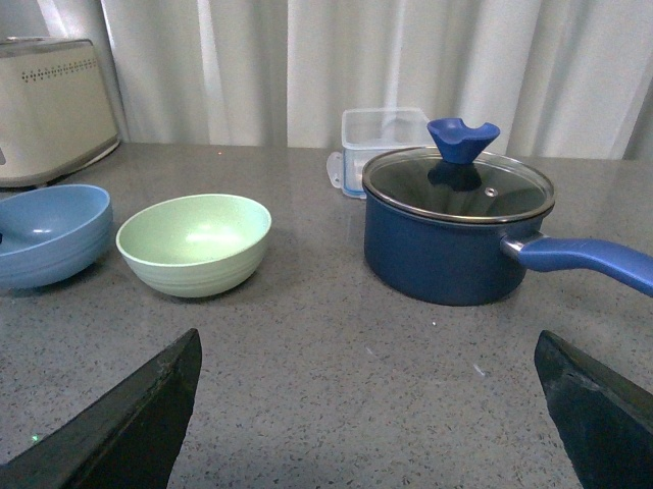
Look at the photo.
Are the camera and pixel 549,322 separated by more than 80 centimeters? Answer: No.
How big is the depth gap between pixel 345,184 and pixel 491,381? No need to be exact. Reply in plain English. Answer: The range offset of pixel 345,184 beyond pixel 491,381 is 27 centimeters.
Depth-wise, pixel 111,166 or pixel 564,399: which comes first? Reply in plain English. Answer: Between pixel 564,399 and pixel 111,166, the nearer to the camera turns out to be pixel 564,399.
